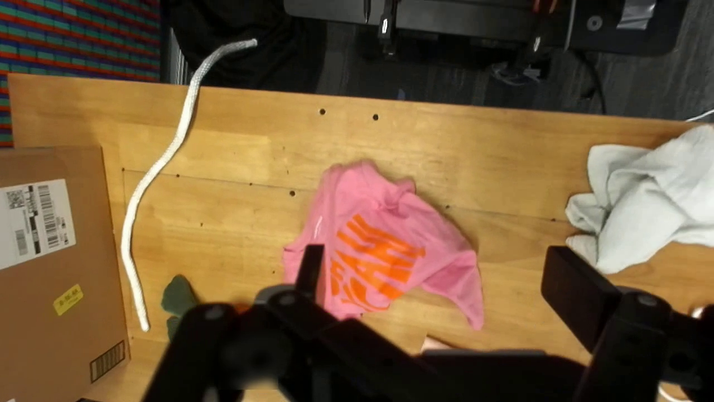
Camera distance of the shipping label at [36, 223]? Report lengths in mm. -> 563 mm
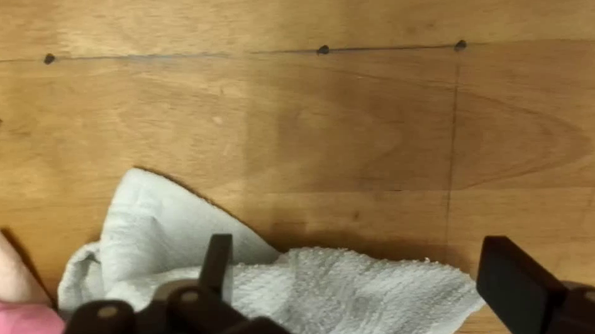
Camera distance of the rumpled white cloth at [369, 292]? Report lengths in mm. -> 238 mm
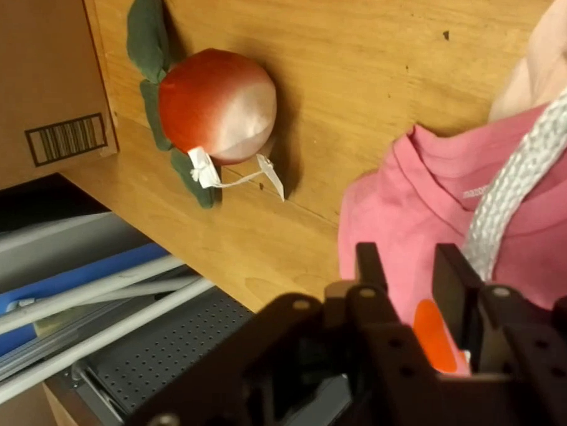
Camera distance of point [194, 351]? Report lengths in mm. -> 1094 mm
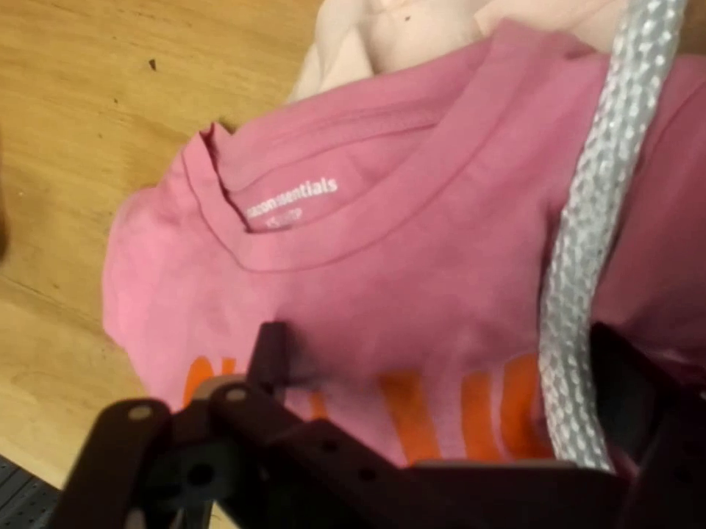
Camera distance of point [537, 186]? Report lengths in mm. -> 144 mm
